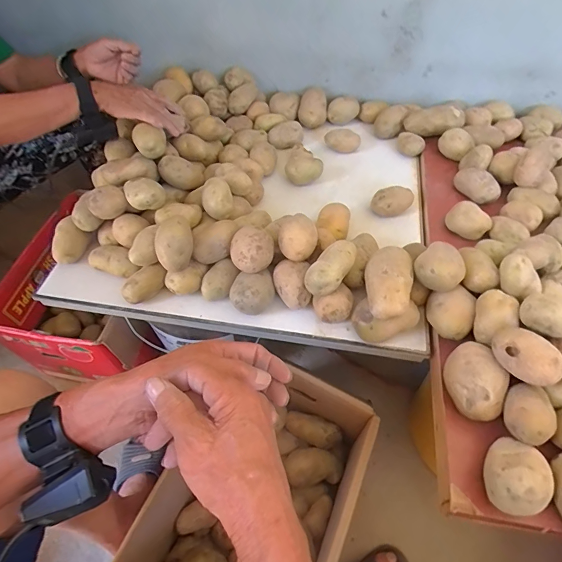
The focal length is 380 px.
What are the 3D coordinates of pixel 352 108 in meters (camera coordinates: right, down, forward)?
(0.153, -0.372, 0.821)

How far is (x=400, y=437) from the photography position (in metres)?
0.849

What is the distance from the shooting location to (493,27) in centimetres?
69.5

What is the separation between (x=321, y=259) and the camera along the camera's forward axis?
0.524m

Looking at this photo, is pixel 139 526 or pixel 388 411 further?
pixel 388 411

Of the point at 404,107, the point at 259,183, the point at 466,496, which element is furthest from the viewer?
the point at 404,107

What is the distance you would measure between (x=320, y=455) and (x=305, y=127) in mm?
660

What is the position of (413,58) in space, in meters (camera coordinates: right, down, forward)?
(0.258, -0.433, 0.742)

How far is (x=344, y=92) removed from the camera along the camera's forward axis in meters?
0.842

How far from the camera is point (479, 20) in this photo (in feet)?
2.252

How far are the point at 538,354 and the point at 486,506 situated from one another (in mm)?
170

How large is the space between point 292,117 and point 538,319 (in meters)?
0.624

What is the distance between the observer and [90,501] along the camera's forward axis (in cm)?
30.0

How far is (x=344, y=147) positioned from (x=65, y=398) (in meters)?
0.649

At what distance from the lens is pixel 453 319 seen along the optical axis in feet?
1.593

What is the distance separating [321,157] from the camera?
760mm

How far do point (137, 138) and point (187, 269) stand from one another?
234 millimetres

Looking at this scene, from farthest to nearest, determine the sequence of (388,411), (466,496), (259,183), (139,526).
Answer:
1. (388,411)
2. (259,183)
3. (139,526)
4. (466,496)

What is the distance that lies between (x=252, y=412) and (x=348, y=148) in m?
0.629

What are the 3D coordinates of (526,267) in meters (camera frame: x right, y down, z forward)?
(0.300, -0.016, 0.467)

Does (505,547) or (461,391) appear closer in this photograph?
(461,391)

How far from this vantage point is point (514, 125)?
754 millimetres
